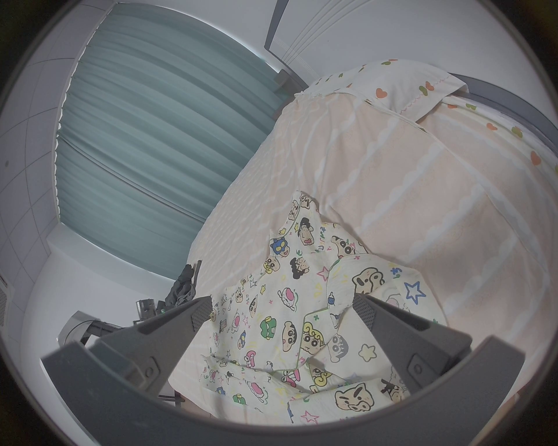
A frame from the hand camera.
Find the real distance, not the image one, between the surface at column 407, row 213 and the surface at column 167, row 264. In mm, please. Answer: That's roughly 2745 mm.
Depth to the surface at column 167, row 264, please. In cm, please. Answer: 199.7 cm.
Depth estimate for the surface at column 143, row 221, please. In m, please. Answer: Depth: 1.505 m.
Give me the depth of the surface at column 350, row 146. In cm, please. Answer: Looks like 22.9 cm.
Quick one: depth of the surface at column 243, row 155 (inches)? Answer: The camera is 55.4 in from the surface at column 243, row 155.
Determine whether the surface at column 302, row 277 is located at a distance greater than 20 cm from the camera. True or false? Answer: true
